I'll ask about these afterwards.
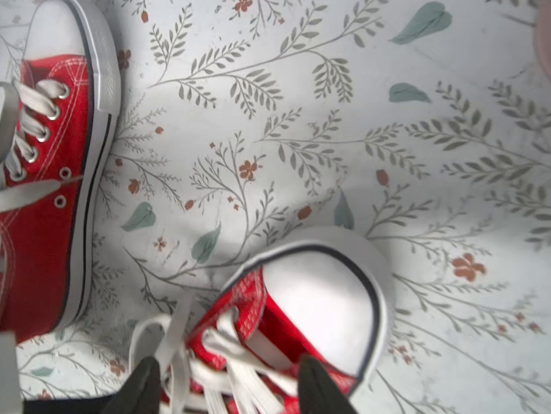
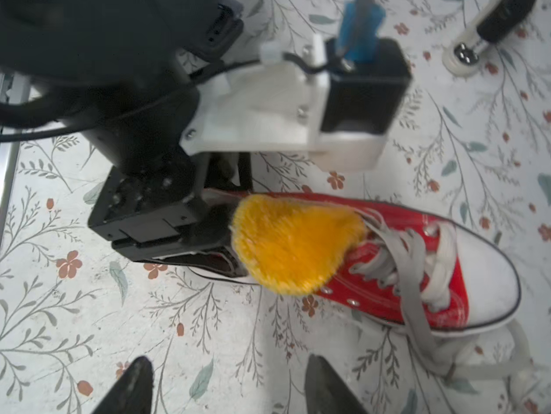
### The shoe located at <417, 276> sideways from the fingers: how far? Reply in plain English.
From here, 11.3 centimeters to the right.

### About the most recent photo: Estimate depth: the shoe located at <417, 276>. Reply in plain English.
The shoe located at <417, 276> sits about 18.3 centimeters away.

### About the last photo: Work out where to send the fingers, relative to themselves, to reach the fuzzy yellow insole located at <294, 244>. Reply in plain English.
2.7 centimeters to the right, 1.2 centimeters up and 5.3 centimeters forward to reach the fuzzy yellow insole located at <294, 244>.

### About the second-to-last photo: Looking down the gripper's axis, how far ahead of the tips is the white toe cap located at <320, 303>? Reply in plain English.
Looks like 4.2 centimeters.

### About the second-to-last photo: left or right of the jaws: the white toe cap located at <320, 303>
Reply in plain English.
Going by the photo, right.

